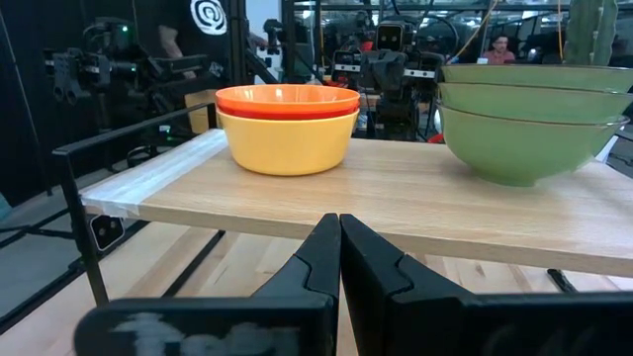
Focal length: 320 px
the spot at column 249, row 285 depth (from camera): 13.9 in
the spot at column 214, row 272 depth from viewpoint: 14.7 in
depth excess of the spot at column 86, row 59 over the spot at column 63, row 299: 12.7 in
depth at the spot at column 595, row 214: 7.9 in
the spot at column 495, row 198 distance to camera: 8.8 in
